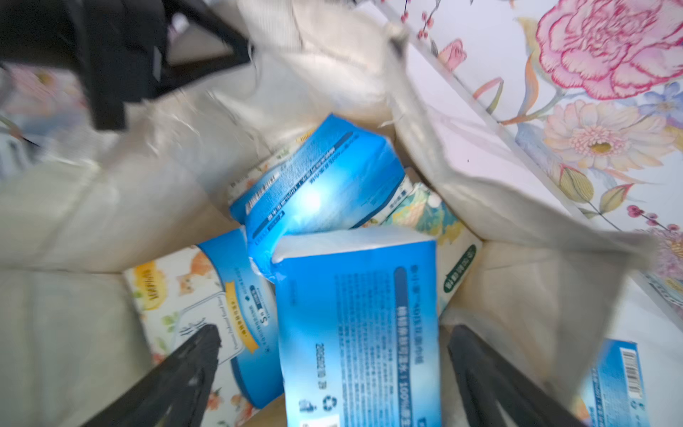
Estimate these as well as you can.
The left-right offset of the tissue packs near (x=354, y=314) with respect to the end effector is 1.0 cm right.
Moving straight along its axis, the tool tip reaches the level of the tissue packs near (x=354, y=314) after 2.7 cm.
